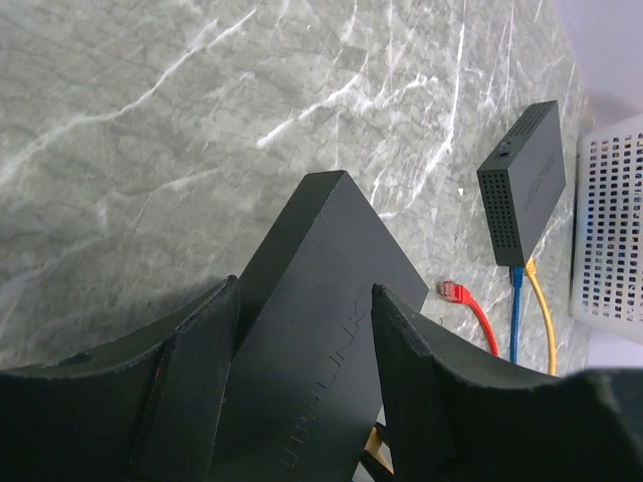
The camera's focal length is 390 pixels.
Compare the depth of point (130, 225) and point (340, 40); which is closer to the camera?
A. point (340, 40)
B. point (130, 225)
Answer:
B
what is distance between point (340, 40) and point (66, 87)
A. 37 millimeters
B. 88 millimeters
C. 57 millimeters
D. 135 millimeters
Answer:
D
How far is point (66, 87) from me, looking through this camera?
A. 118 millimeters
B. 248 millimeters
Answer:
A
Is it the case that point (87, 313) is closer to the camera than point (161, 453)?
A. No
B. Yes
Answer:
A
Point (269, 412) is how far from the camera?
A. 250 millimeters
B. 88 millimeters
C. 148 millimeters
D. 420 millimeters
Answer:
C
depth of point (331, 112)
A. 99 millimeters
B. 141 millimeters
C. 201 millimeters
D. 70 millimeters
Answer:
C
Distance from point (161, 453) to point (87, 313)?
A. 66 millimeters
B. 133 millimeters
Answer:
A
